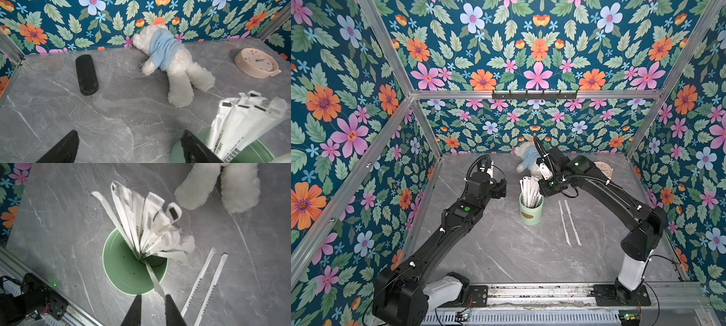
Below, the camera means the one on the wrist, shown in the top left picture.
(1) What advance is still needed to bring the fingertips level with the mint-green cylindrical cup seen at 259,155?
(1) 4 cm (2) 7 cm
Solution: (1) 4 cm
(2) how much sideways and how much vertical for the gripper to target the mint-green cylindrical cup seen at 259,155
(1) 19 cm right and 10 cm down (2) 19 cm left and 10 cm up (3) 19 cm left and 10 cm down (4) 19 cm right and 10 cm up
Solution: (1) 19 cm right and 10 cm down
